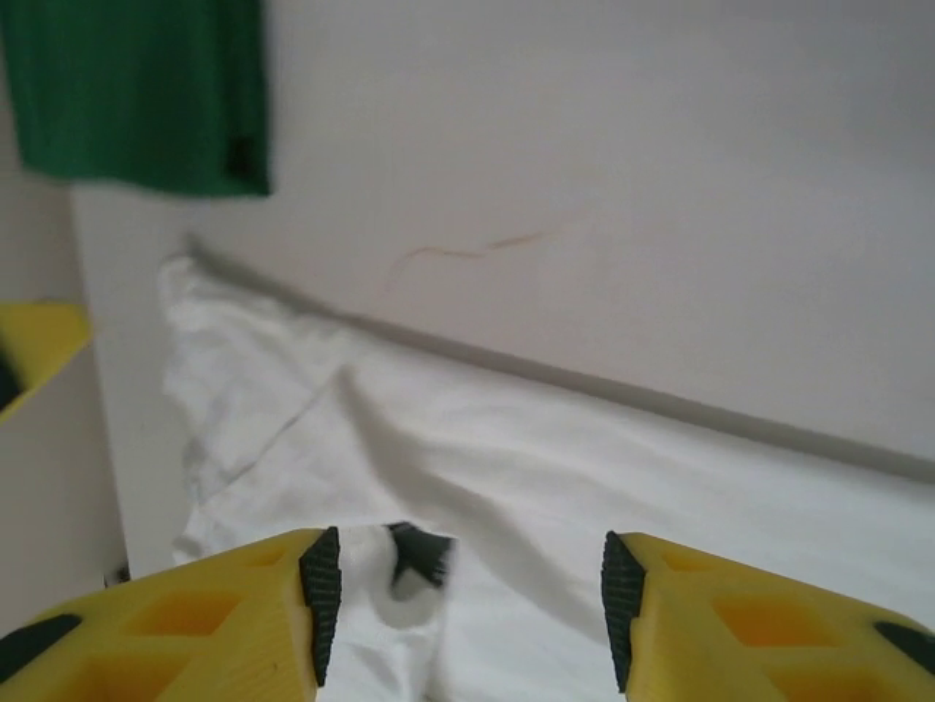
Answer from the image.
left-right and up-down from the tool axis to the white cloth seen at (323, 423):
0.079 m left, then 0.101 m down
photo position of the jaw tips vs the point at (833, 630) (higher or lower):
higher
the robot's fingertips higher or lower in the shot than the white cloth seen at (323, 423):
lower
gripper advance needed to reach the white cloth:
0.189 m
